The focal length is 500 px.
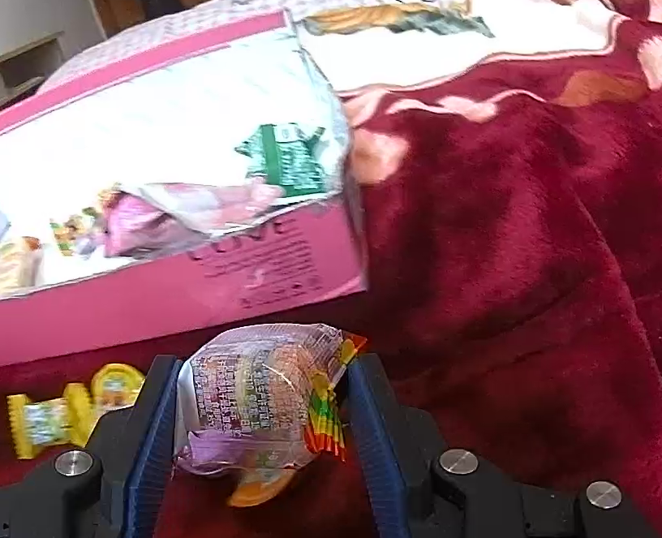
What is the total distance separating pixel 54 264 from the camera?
11.28 inches

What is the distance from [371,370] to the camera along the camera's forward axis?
0.11 m

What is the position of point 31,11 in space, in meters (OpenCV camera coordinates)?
(-1.678, -1.467, 2.194)

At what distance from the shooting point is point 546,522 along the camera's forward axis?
0.232 feet

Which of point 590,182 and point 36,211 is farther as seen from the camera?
point 36,211

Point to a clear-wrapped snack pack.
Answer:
(261,393)

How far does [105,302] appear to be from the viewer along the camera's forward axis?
0.653 ft

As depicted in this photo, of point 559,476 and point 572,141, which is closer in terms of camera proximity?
point 559,476

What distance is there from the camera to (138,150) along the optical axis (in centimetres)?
33.0

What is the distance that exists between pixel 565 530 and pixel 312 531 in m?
0.10

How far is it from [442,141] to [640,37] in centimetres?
23.2

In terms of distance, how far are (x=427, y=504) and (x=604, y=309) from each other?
4.64 inches

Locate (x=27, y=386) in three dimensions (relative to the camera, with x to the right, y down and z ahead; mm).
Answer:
(-155, 64, 220)

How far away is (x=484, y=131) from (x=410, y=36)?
0.35 meters

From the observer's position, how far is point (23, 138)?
306 mm

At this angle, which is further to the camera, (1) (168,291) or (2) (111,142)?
(2) (111,142)

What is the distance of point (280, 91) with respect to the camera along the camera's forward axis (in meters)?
0.31

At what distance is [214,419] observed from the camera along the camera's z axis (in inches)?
4.25

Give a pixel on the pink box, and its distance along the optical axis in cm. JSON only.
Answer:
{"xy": [139, 303], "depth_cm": 20.3}
